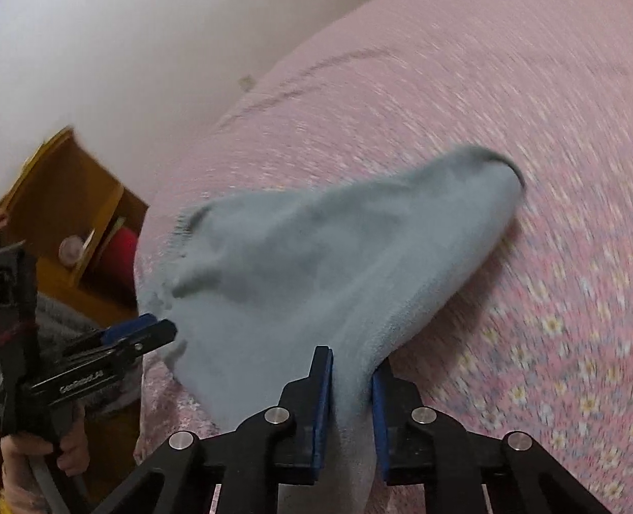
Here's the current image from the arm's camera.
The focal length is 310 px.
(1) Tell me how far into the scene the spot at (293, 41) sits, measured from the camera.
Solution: 56.6 in.
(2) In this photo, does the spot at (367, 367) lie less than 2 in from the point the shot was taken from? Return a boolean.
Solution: False
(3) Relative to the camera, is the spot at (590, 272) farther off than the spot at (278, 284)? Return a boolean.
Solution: False
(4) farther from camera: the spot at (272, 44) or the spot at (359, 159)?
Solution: The spot at (272, 44).
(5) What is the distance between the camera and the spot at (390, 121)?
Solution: 9.8 in.
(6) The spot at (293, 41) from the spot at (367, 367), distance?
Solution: 71.7 in.
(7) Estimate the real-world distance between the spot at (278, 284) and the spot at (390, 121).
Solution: 6.5 in.
